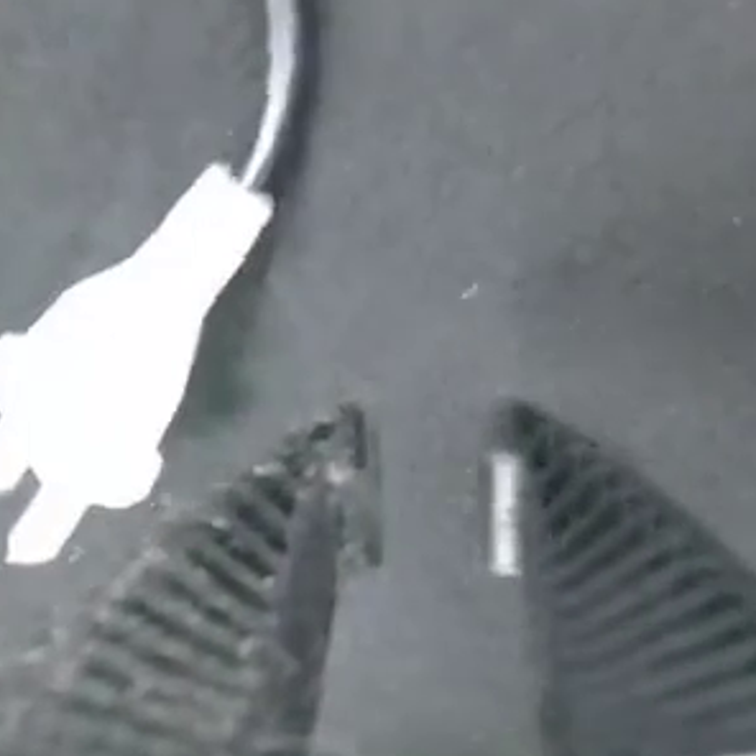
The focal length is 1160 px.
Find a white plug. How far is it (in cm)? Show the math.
Pixel: (83, 386)
Endpoints: (31, 327), (181, 392)
Size in pixels = √((181 − 31)² + (392 − 327)²) = 163 px
True size ≈ 2.0 cm
Depth = focal length × true size / size in pixels = 1160 × 2.0 / 163 = 14.2 cm
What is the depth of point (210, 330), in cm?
14.3
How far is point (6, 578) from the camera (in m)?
0.164
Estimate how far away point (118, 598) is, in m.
0.096
